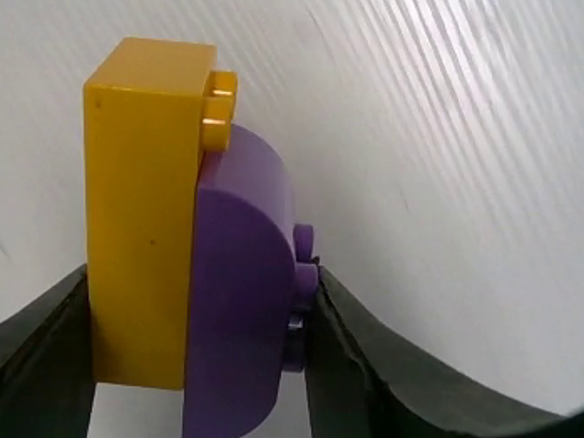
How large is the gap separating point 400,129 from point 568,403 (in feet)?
0.333

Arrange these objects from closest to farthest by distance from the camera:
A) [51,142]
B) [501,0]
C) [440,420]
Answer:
[440,420], [501,0], [51,142]

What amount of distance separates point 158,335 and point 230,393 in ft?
0.065

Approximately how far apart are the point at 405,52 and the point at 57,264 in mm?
136

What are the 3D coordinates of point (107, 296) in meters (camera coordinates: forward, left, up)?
(0.121, 0.035, -0.015)

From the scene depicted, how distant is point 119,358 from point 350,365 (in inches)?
2.18

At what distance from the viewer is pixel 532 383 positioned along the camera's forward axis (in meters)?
0.214

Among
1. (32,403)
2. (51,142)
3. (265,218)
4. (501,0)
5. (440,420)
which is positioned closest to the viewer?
(440,420)

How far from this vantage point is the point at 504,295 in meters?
0.210

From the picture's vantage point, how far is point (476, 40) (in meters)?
0.197

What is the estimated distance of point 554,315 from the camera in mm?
210

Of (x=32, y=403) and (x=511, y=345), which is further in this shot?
(x=511, y=345)

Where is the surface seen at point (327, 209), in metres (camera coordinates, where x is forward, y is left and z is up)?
(0.211, -0.011, 0.003)

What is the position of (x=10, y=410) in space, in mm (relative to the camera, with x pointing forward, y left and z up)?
(80, 35, -24)

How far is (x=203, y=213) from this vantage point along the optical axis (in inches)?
4.44

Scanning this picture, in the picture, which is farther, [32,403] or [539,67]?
[539,67]

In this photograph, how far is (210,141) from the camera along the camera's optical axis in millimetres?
112

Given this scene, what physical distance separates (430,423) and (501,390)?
6.42 inches

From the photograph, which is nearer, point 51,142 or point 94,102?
point 94,102

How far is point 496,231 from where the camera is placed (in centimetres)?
20.7

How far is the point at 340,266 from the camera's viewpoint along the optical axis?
0.214 m

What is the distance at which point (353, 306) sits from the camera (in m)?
0.119
